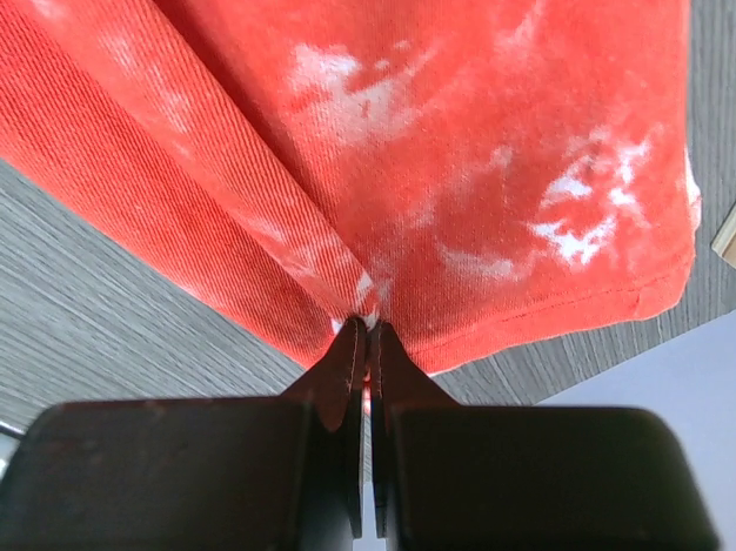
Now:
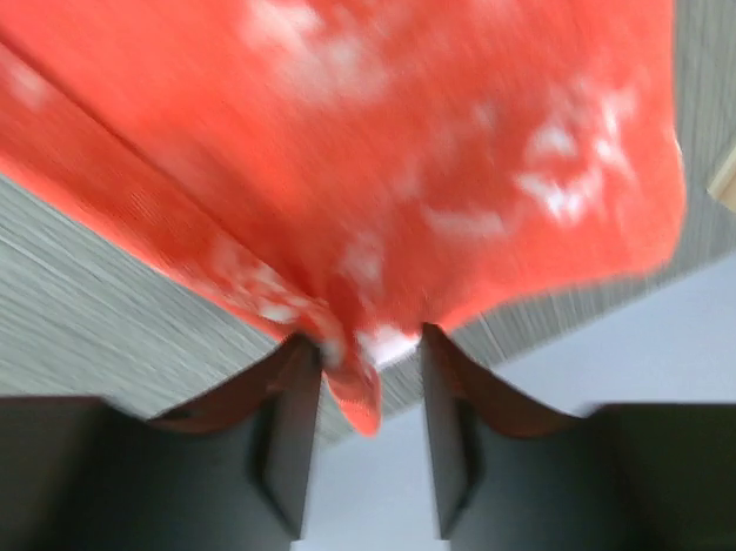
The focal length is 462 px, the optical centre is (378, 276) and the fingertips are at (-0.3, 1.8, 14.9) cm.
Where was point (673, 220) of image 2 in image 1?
[683, 267]
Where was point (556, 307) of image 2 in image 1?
[570, 356]
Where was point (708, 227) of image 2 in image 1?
[717, 283]
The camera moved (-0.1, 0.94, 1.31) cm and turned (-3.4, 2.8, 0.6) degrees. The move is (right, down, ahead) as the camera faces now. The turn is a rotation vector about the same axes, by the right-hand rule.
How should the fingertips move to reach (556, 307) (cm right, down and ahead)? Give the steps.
In image 1: (570, 356)
Lens distortion: small
Corrected for the turn = (570, 356) rotated by (3.4, -2.8, -0.6) degrees = (543, 325)
Shift in y = 325 - 307 = 18 px
Pixels from centre = 325 - 276 = 49 px
Depth = (focal length * move down - pixels from centre * move ahead) / shift = (462 * 0.94 - 49 * 1.31) / 18 = (434.28 - 64.19) / 18 = 370.09 / 18 = 20.6 cm
Right of the camera = (x - centre x) * depth / focal length = (556 - 378) * 20.6 / 462 = 7.9 cm
Down from the camera = (y - centre y) * depth / focal length = (307 - 276) * 20.6 / 462 = 1.4 cm
Offset = (right, down, depth) - fingertips = (7.9, 1.4, 20.6) - (-0.3, 1.8, 14.9) = (8.2, -0.4, 5.7) cm
Is that point where the fingertips would close? no
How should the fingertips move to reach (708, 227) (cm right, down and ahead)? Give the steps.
In image 1: (717, 283)
Lens distortion: small
Corrected for the turn = (717, 283) rotated by (3.4, -2.8, -0.6) degrees = (684, 252)
Shift in y = 252 - 227 = 25 px
Pixels from centre = 252 - 276 = -24 px
Depth = (focal length * move down - pixels from centre * move ahead) / shift = (462 * 0.94 - (-24) * 1.31) / 25 = (434.28 - (-31.44)) / 25 = 465.72 / 25 = 18.6 cm
Right of the camera ~ 13.5 cm
Down from the camera ~ -2.0 cm
Offset = (right, down, depth) - fingertips = (13.5, -2.0, 18.6) - (-0.3, 1.8, 14.9) = (13.8, -3.8, 3.7) cm
Is that point where the fingertips would close? no
